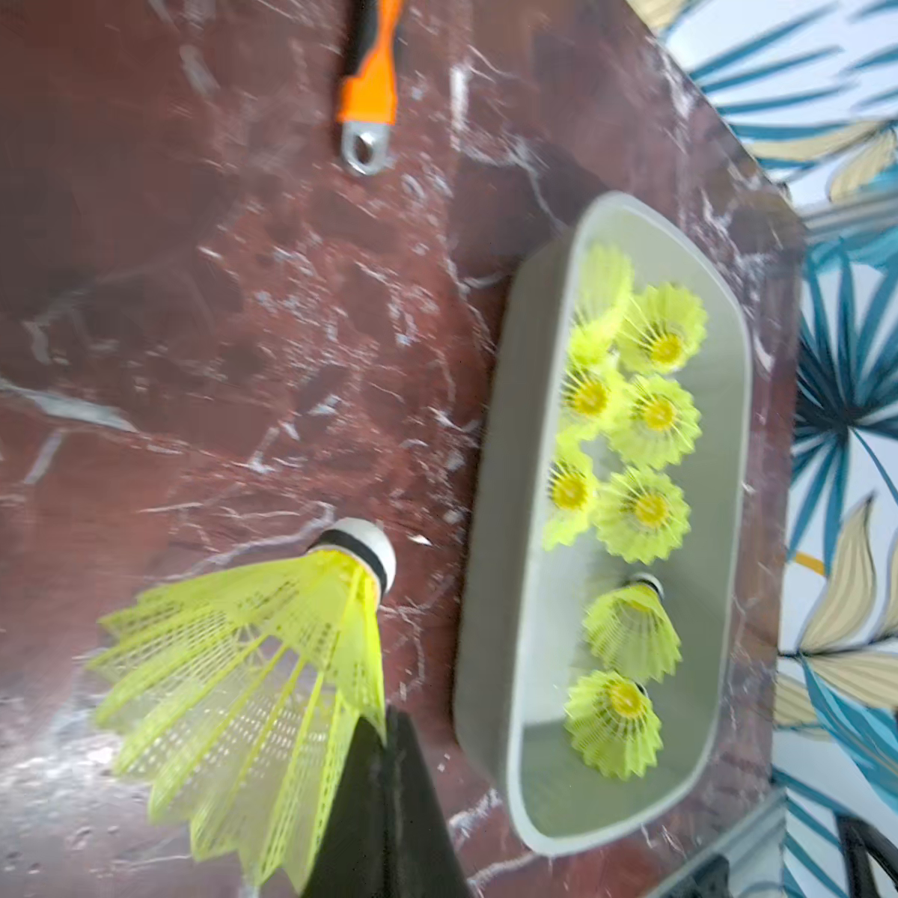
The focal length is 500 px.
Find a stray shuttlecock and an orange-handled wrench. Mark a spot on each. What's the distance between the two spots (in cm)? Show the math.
Stray shuttlecock: at (630, 631), depth ≈ 37.8 cm
Orange-handled wrench: at (370, 85), depth ≈ 24.4 cm
Gap across the image ≈ 35.1 cm
Depth gap = 37.8 - 24.4 = 13.4 cm
Straight-line distance = √(gap across the image² + depth gap²) = √(35.1² + 13.4²) = 37.6 cm
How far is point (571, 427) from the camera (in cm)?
31.6
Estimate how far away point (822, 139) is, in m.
0.580
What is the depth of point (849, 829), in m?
0.253
